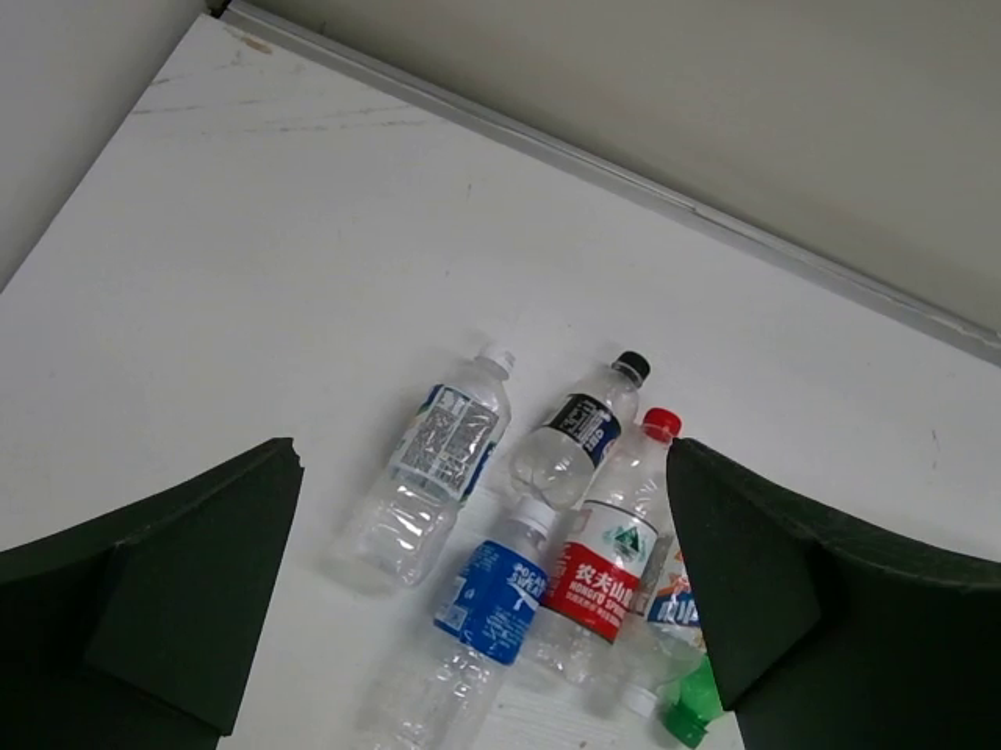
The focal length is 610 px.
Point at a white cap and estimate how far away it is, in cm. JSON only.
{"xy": [534, 511], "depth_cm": 46.9}
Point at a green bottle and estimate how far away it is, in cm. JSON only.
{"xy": [696, 707], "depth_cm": 47.2}
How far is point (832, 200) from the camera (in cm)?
61.4
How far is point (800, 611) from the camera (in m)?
0.083
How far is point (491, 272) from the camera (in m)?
0.561
